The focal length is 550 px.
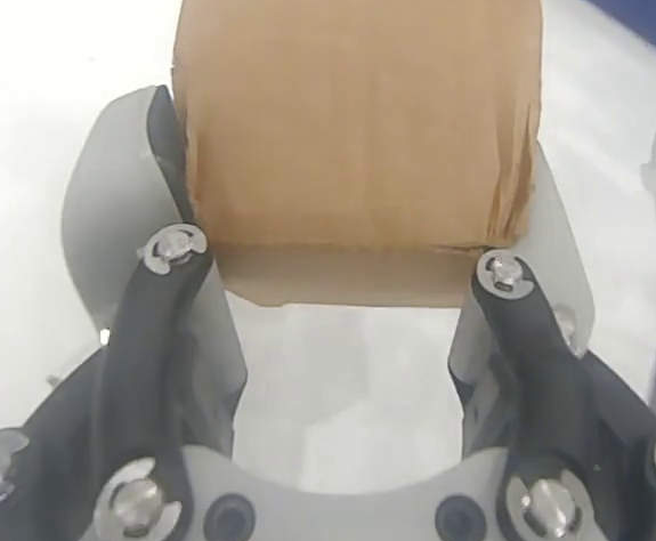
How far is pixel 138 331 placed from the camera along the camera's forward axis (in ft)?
0.282

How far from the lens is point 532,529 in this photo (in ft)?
0.215

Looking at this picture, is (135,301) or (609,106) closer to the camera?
(135,301)

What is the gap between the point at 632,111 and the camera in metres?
0.406

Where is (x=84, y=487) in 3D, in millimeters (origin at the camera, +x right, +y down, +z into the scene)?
(-32, 28, 79)

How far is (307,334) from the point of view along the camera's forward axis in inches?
9.87

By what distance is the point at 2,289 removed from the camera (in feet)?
0.732

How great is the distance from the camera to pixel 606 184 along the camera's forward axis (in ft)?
1.163

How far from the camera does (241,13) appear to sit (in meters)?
0.112

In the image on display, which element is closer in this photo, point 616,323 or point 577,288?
point 577,288

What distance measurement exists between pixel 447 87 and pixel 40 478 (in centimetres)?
9.4

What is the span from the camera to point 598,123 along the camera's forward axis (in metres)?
0.385

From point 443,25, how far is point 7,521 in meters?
0.110

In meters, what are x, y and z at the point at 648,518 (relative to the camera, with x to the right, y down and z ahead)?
(0.040, 0.031, 0.073)

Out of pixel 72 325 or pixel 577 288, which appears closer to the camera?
pixel 577 288

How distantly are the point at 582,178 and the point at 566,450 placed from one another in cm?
32.2

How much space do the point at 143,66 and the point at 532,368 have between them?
0.276 metres

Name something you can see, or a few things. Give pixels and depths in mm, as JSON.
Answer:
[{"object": "carton", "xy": [355, 67], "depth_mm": 110}]
